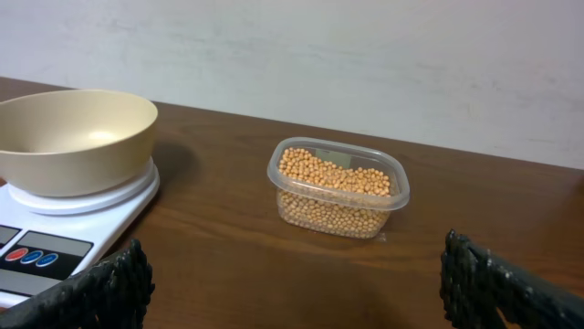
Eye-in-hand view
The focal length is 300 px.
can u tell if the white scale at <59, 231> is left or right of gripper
left
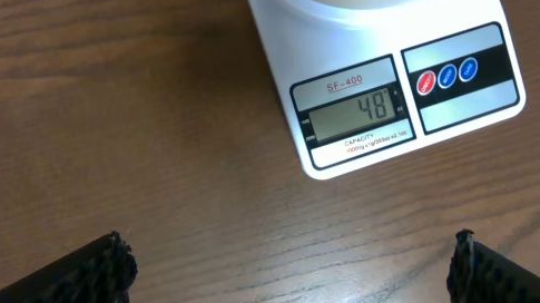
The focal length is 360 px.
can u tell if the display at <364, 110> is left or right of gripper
right
